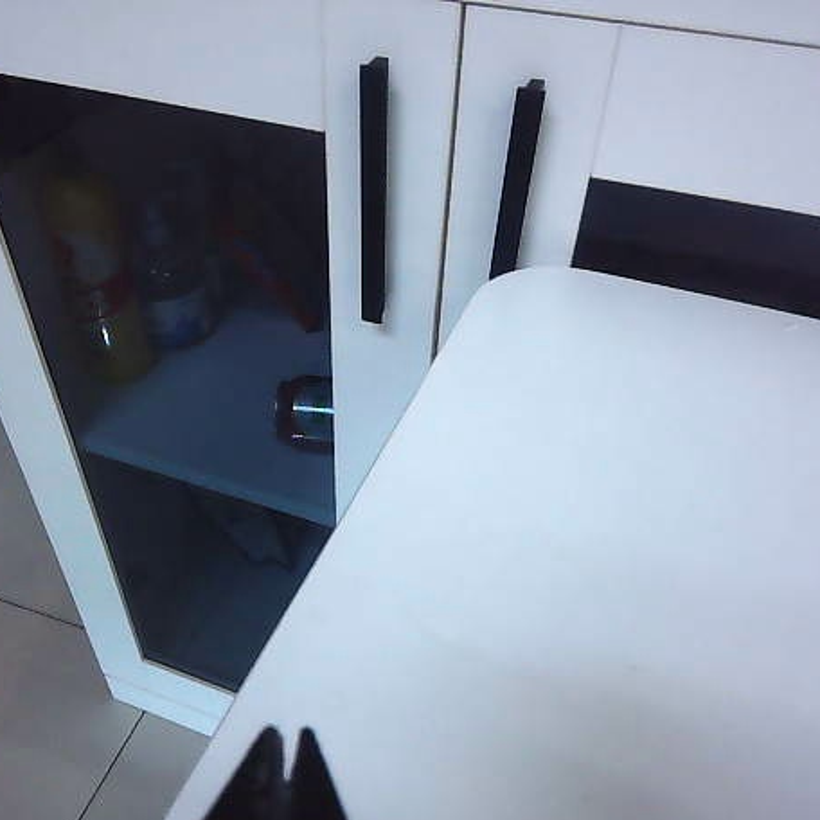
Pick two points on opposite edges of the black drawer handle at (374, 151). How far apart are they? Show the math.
Real size ~ 14.6 cm
Edge pixels: (374, 58), (374, 322)
Apparent size = 322 - 58 = 264 px
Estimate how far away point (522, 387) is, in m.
0.343
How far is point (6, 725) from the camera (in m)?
1.051
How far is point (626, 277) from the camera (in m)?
0.418
